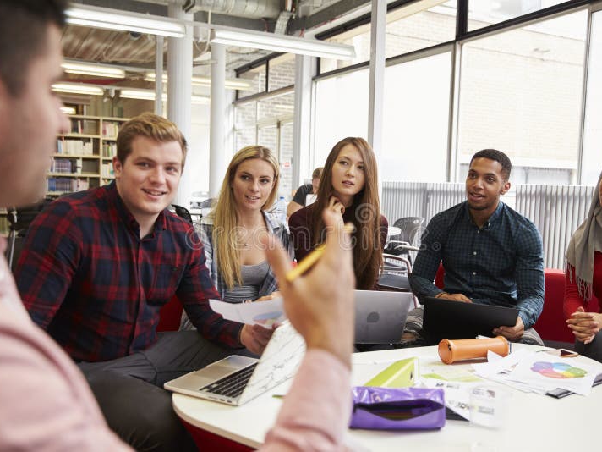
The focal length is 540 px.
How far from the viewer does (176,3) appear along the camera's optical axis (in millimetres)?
7438

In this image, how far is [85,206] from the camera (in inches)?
74.7

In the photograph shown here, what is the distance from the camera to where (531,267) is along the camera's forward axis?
9.43ft

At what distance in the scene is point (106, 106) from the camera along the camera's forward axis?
11.9 m

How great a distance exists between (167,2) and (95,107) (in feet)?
16.7

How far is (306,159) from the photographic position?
30.5 ft

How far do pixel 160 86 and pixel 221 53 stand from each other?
3.93ft

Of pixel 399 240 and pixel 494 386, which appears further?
pixel 399 240

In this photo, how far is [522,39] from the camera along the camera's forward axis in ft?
18.7

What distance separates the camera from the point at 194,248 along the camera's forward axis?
2.15 meters

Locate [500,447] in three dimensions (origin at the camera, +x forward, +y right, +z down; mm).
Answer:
(1238, 463, 514)

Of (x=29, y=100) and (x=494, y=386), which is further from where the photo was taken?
(x=494, y=386)

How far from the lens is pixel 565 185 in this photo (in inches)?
192

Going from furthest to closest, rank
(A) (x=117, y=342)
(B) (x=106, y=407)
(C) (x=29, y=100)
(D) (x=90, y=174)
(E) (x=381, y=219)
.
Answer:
(D) (x=90, y=174)
(E) (x=381, y=219)
(A) (x=117, y=342)
(B) (x=106, y=407)
(C) (x=29, y=100)

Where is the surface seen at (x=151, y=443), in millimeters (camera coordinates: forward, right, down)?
(1542, -425, 621)

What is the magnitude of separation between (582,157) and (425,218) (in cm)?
207

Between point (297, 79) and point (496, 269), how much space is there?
693cm

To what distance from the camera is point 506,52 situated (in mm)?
5896

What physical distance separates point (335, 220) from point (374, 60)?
483 centimetres

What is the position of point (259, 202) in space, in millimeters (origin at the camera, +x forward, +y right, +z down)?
(2791, -217, -121)

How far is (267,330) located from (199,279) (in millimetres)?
529

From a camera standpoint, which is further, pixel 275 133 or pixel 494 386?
pixel 275 133

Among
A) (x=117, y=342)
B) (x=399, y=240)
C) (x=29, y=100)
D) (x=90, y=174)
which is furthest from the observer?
(x=90, y=174)
